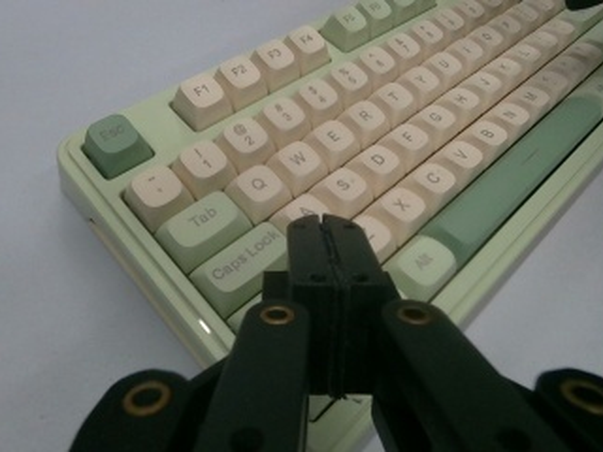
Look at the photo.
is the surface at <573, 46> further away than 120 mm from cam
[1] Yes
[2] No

1

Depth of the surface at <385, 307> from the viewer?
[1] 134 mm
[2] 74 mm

2

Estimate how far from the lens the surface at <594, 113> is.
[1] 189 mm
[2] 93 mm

1

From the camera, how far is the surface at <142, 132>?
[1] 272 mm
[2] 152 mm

2

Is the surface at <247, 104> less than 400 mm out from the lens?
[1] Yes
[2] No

1

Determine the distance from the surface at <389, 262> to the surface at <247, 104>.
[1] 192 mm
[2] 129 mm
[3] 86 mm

3

